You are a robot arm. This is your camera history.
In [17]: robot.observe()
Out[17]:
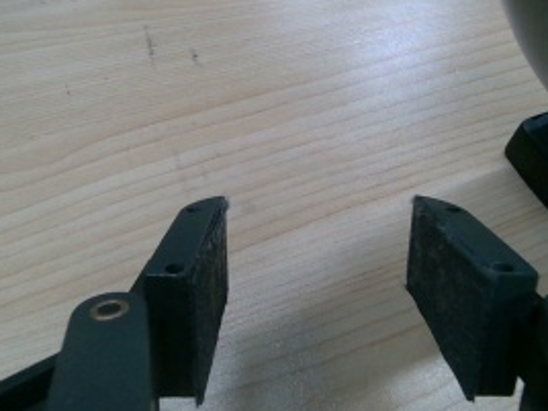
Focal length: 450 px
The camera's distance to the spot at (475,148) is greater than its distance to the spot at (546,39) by 0.080 m.
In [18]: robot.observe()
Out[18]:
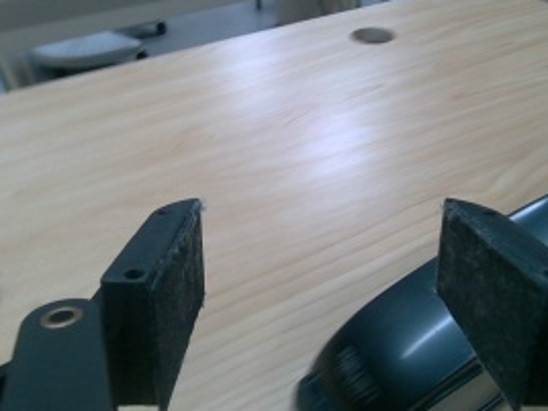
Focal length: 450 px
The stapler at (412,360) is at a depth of 0.150 m.
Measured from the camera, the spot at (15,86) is 1.290 m away.
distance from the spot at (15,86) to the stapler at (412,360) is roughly 1.450 m
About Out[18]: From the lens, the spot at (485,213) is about 0.093 m away.
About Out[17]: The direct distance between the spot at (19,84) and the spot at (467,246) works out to 0.223 m.
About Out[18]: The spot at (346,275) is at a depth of 0.254 m.
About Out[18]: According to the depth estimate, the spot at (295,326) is 0.231 m from the camera.
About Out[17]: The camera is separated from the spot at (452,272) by 0.084 m.
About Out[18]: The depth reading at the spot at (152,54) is 1.904 m.
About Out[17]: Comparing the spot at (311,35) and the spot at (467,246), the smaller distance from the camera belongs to the spot at (467,246).
